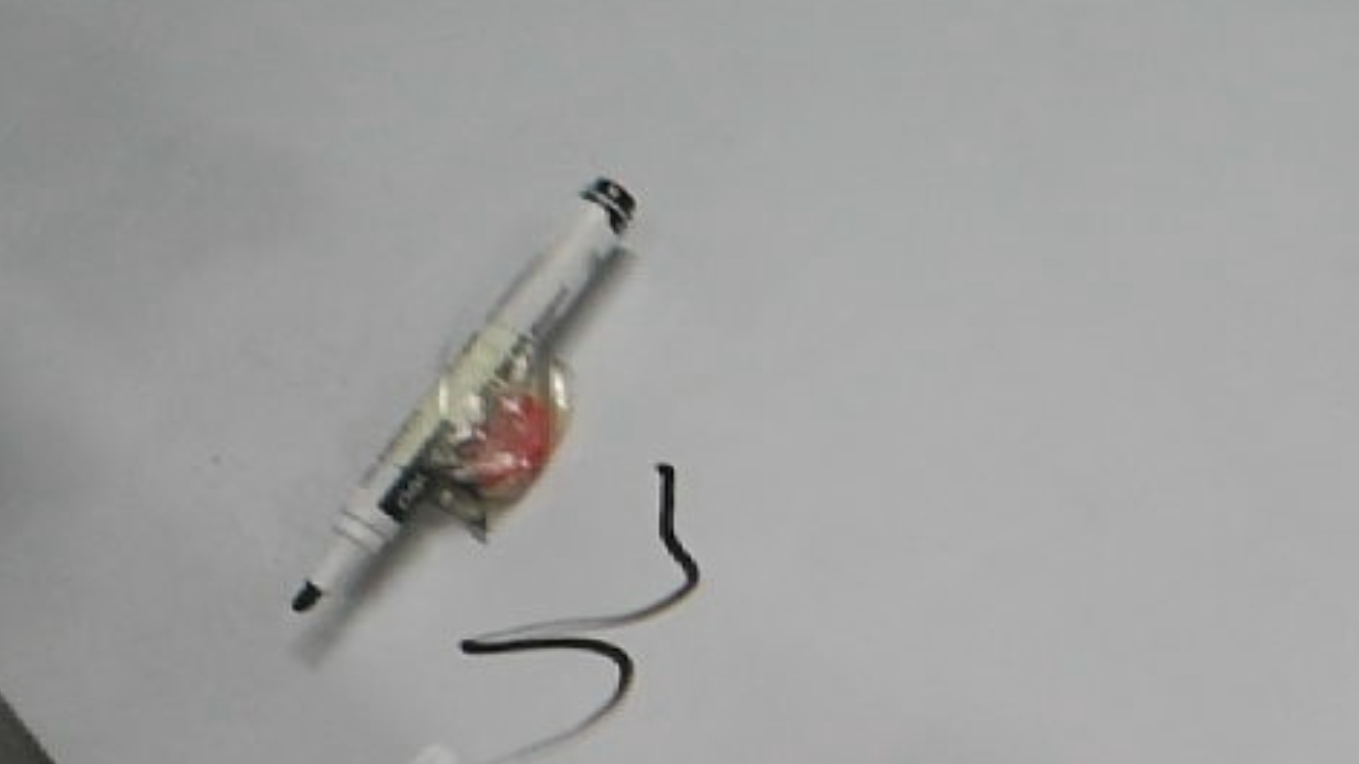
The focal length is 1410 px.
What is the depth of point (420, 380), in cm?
39.5
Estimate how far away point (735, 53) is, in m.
0.420
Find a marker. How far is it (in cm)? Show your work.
Position in the image: (403, 478)
Edge pixels: (309, 609), (618, 187)
Size in the image = √((618 − 309)² + (609 − 187)²) = 523 px
Physical size ≈ 13.6 cm
Distance from the camera = focal length × physical size / size in the image = 1410 × 13.6 / 523 = 36.7 cm
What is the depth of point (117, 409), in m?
0.422
